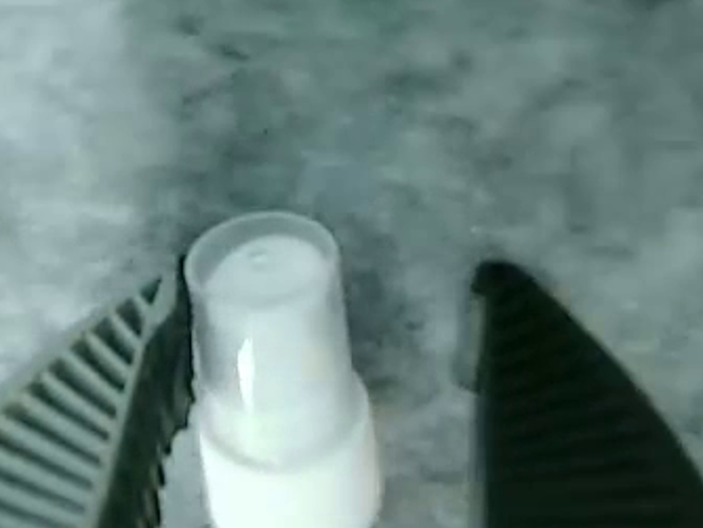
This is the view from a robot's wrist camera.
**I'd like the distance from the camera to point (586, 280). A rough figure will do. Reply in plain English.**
5 inches from the camera.

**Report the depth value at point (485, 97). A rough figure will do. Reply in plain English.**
4 inches.

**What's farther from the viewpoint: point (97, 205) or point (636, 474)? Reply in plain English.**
Point (97, 205) is deeper.

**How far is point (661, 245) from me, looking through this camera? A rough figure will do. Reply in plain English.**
Somewhere near 5 inches.

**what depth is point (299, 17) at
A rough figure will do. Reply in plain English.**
It's 4 inches away.

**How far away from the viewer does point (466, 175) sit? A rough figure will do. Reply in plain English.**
It's about 4 inches away.

